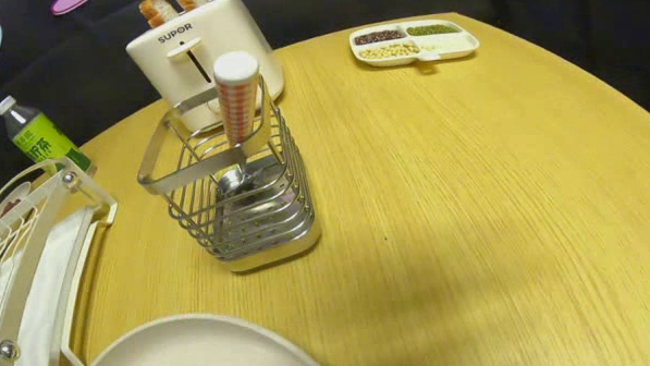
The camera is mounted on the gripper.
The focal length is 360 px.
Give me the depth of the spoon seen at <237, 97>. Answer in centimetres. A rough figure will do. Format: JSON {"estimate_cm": 12}
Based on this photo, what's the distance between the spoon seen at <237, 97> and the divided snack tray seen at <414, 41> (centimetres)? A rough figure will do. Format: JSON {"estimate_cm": 35}
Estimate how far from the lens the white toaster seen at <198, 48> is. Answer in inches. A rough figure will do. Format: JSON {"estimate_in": 12}
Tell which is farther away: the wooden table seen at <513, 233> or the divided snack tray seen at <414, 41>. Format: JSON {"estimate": "divided snack tray"}
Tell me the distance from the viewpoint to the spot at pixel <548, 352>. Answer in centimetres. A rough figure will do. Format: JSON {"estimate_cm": 12}
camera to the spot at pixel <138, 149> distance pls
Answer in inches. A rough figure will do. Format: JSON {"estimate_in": 17}
